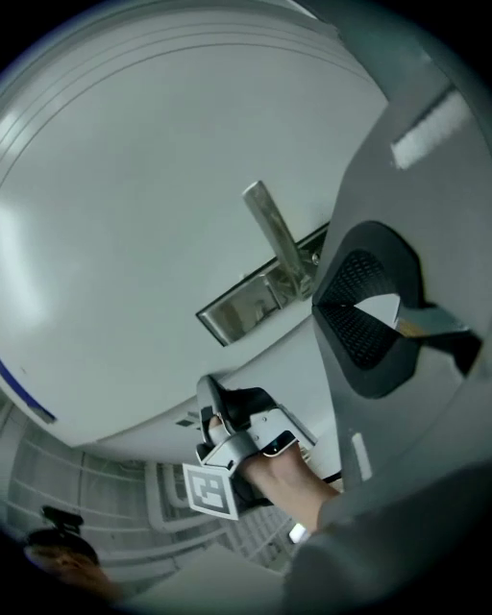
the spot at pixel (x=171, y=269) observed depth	0.167 meters
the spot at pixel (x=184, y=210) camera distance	0.149 meters
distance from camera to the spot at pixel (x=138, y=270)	0.154 meters
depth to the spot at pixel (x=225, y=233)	0.176 meters
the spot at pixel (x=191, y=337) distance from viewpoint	0.206 meters
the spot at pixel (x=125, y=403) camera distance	0.210 meters
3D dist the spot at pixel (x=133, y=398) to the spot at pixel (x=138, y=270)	0.246 meters
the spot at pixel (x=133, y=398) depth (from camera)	0.211 meters
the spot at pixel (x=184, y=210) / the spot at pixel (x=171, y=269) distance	0.073 meters
